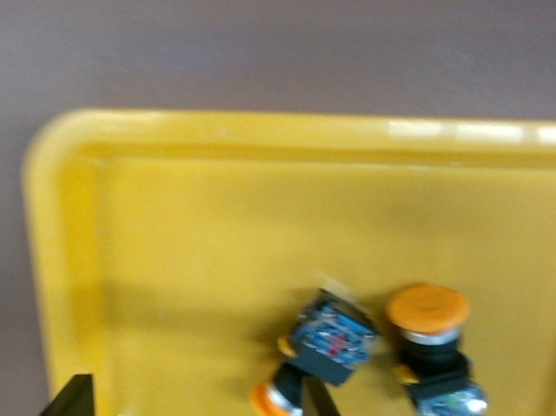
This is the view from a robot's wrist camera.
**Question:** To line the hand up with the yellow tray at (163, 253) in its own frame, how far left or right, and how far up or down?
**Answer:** Move the gripper 26 millimetres left and 46 millimetres up.

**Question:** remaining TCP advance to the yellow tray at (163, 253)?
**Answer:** 74 millimetres more.

